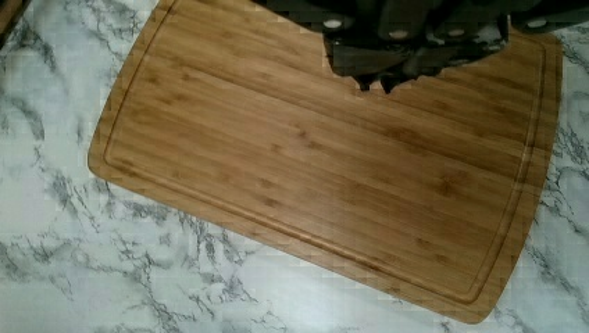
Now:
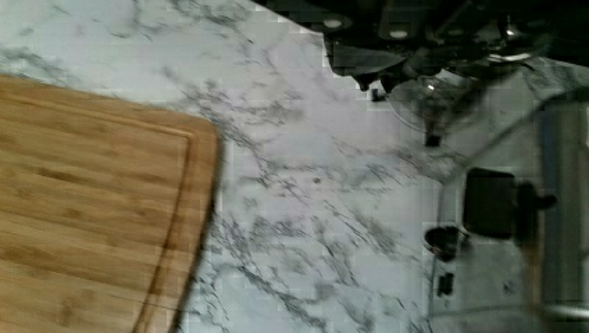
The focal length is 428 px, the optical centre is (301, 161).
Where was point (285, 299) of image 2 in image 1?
out of view
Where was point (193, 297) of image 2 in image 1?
[542, 191]
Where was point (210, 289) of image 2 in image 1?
[555, 186]
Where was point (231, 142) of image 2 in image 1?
[565, 59]
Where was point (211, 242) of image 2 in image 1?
[553, 146]
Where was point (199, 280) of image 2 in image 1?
[546, 178]
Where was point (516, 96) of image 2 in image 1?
out of view
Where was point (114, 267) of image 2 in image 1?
[482, 154]
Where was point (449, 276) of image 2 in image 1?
out of view
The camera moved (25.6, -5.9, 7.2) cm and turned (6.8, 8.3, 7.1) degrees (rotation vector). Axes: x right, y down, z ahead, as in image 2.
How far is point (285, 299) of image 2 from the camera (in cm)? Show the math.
In image 1: out of view, so can't triangulate
Estimated depth: about 35.6 cm
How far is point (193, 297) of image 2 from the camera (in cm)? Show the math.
In image 1: (542, 191)
Lens distortion: small
Corrected for the turn = (542, 191) rotated by (-6.8, -8.3, -7.1) degrees = (473, 214)
Shift in x = 473 - 193 = 280 px
Pixels from centre = 473 - 301 = 172 px
Depth = (focal length * move right - pixels from centre * move ahead) / shift = (428 * 25.6 - 172 * 7.2) / 280 = (10956.8 - 1238.4) / 280 = 9718.4 / 280 = 34.7 cm
